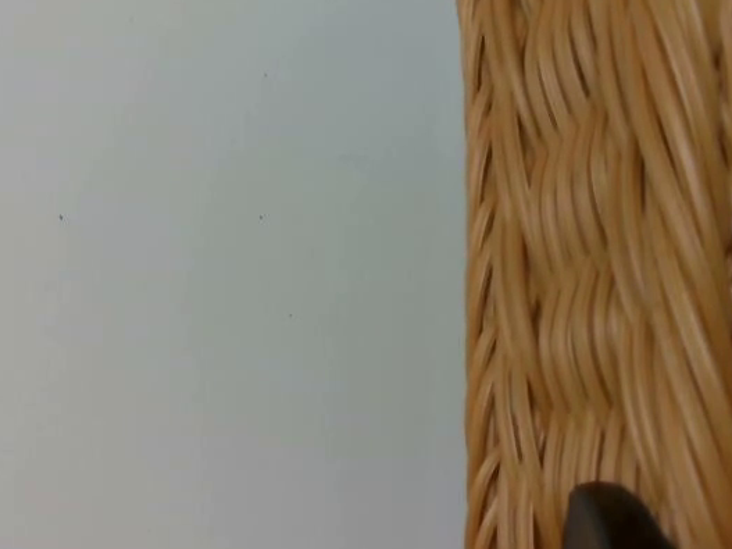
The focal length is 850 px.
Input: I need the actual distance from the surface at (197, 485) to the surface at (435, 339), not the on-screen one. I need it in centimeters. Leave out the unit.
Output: 9.7
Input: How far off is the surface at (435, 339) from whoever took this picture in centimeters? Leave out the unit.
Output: 29.8
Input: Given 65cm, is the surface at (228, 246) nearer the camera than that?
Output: yes
